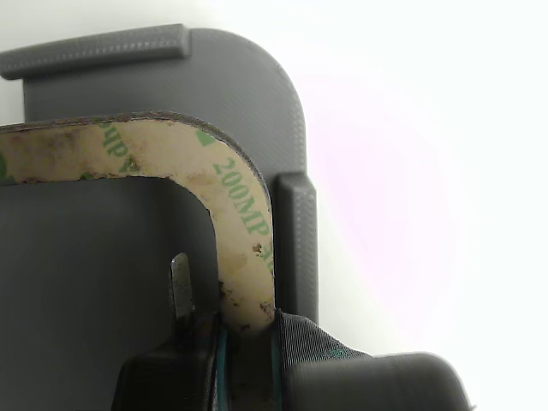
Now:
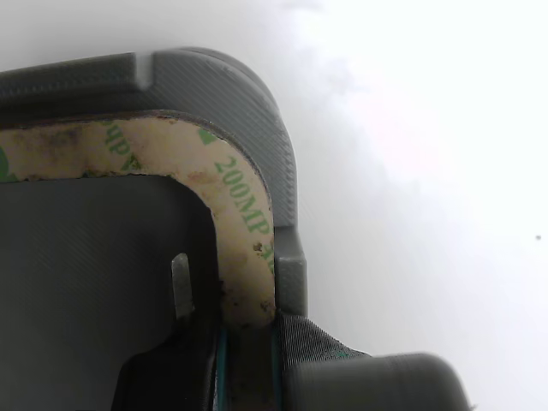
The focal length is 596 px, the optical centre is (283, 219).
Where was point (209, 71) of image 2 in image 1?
[236, 44]
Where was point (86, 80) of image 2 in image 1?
[139, 45]
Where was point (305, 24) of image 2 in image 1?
[310, 14]
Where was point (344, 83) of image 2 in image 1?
[345, 64]
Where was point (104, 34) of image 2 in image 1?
[134, 22]
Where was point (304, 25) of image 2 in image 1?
[310, 14]
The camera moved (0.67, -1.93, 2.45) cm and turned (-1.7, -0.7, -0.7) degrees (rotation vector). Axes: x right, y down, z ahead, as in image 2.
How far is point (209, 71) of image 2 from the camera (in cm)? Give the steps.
In image 1: (236, 44)
Lens distortion: too large to triangulate
Depth ~ 13.2 cm
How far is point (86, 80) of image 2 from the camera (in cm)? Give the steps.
In image 1: (139, 45)
Lens distortion: too large to triangulate
Depth ~ 11.2 cm
